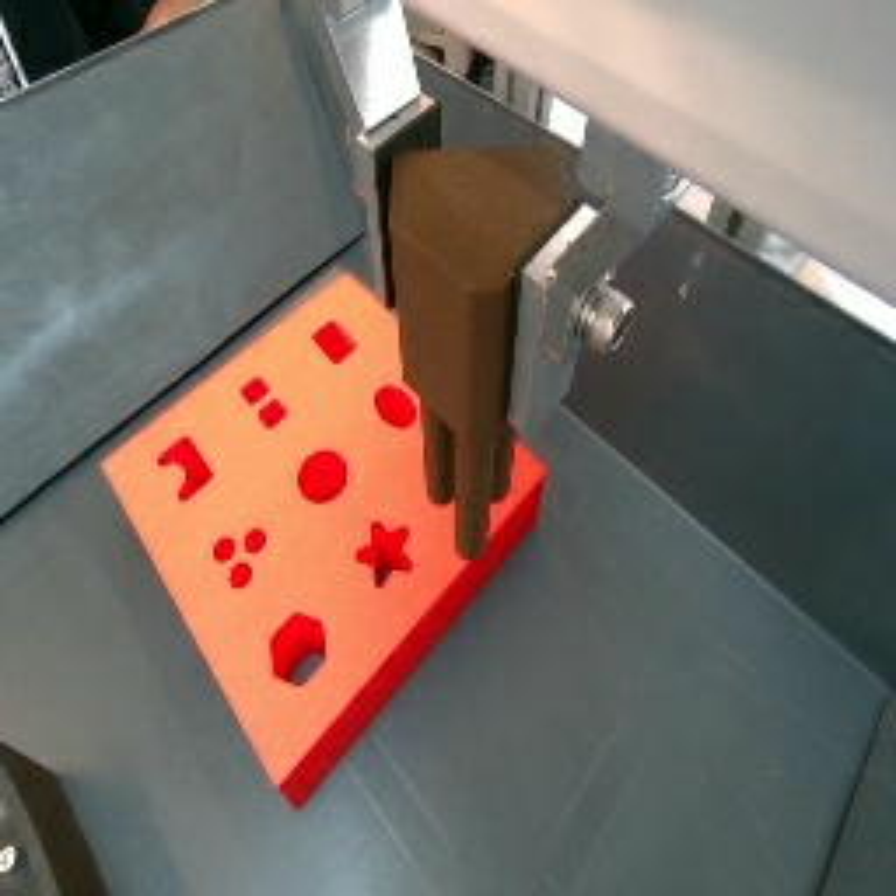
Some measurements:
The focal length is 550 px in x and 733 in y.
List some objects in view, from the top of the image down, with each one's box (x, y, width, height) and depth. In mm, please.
- dark brown block: [388, 147, 179, 413], 116 mm
- red shape sorting board: [105, 276, 437, 529], 373 mm

